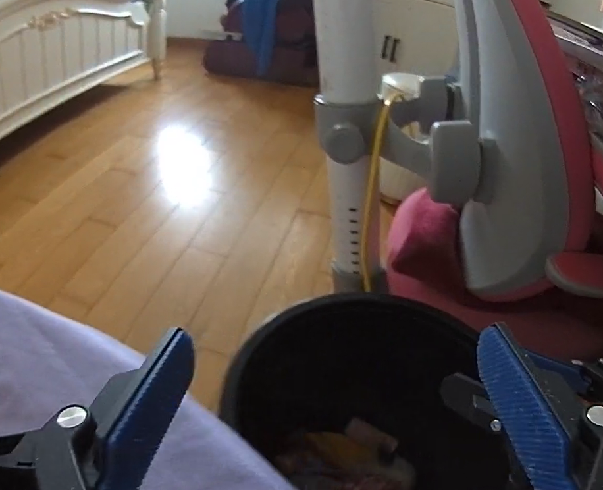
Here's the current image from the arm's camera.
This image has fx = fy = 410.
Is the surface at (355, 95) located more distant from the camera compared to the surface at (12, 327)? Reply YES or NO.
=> YES.
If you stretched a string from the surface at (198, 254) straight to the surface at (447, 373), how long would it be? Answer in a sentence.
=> The distance separating the surface at (198, 254) and the surface at (447, 373) is roughly 82.7 cm.
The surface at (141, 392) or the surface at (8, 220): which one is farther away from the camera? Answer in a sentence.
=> Of the surface at (141, 392) and the surface at (8, 220), the more distant from the viewpoint is the surface at (8, 220).
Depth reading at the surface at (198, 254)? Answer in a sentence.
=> The distance from the camera to the surface at (198, 254) is 109.9 cm.
